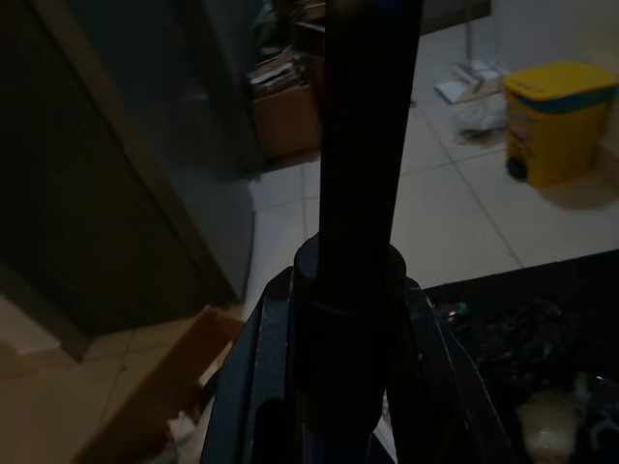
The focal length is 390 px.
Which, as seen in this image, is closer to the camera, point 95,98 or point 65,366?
point 95,98

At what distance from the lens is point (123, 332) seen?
975 mm

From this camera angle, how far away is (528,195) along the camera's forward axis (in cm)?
96.9

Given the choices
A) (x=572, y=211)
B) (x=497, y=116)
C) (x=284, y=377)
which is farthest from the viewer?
(x=497, y=116)

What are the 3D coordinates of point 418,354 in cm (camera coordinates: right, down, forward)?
(1.9, 2.2, 7.0)

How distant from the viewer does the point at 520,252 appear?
851 mm

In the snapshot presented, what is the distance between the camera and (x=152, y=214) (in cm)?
75.9

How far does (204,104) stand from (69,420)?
0.77 m

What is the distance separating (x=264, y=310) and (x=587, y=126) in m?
1.07

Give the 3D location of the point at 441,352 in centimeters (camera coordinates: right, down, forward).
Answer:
(2.5, 2.3, 7.4)

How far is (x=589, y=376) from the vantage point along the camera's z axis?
58.0 cm

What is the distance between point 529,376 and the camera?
546 millimetres

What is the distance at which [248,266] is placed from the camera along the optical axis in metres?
1.02

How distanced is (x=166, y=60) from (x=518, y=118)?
2.709 feet

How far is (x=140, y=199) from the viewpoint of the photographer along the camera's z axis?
73.9 cm

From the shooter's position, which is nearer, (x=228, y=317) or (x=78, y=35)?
(x=78, y=35)

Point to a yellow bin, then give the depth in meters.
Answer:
[556,121], 0.871 meters

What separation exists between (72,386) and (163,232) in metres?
0.45
